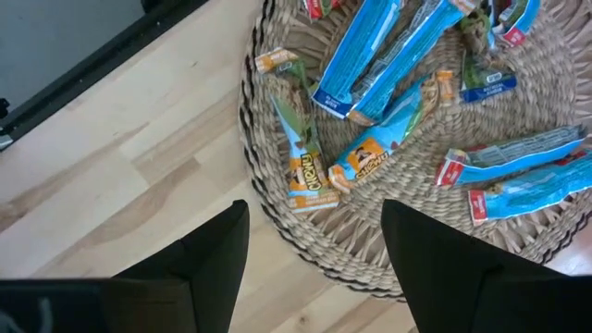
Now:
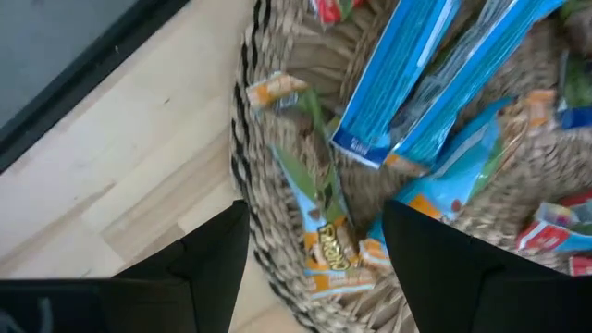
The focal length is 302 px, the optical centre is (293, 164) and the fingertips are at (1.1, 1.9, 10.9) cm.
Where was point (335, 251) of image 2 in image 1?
[312, 173]
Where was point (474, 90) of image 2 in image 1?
[407, 70]
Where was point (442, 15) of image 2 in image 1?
[387, 19]
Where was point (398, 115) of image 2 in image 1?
[357, 83]
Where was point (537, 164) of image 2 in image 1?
[449, 126]
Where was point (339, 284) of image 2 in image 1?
[313, 203]
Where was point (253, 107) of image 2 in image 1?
[259, 72]
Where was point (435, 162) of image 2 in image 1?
[381, 117]
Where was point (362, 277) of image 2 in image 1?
[329, 197]
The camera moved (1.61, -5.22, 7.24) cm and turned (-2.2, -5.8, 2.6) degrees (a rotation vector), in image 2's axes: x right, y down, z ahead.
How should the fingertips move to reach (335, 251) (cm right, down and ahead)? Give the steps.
In image 1: (312, 173)
Lens distortion: small
Corrected for the turn = (312, 173) rotated by (2.2, 5.8, -2.6) degrees = (343, 160)
Disparity in y = 160 - 251 = -91 px
Pixels from centre = 160 - 164 = -4 px
Depth = (focal length · move down - pixels from centre · move ahead) / disparity = (302 · (-5.22) - (-4) · 7.24) / (-91) = (-1576.44 - (-28.96)) / (-91) = -1547.48 / (-91) = 17.0 cm
Right of the camera = (x - centre x) · depth / focal length = (335 - 293) · 17.0 / 302 = 2.4 cm
Down from the camera = (y - centre y) · depth / focal length = (251 - 164) · 17.0 / 302 = 4.9 cm
From the fingertips = (right, down, depth) - fingertips = (2.4, 4.9, 17.0) - (1.1, 1.9, 10.9) = (1.3, 3.0, 6.1) cm
Is that point where the fingertips would close? no
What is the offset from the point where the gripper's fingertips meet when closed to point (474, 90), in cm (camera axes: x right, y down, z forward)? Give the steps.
In image 1: (407, 70)
Lens distortion: small
Corrected for the turn = (407, 70) rotated by (2.2, 5.8, -2.6) degrees = (440, 46)
Disparity in y = 46 - 90 = -44 px
Pixels from centre = 46 - 164 = -118 px
Depth = (focal length · move down - pixels from centre · move ahead) / disparity = (302 · (-5.22) - (-118) · 7.24) / (-44) = (-1576.44 - (-854.32)) / (-44) = -722.12 / (-44) = 16.4 cm
Right of the camera = (x - centre x) · depth / focal length = (474 - 293) · 16.4 / 302 = 9.8 cm
Down from the camera = (y - centre y) · depth / focal length = (90 - 164) · 16.4 / 302 = -4.0 cm
From the fingertips = (right, down, depth) - fingertips = (9.8, -4.0, 16.4) - (1.1, 1.9, 10.9) = (8.7, -5.9, 5.5) cm
Is that point where the fingertips would close? no
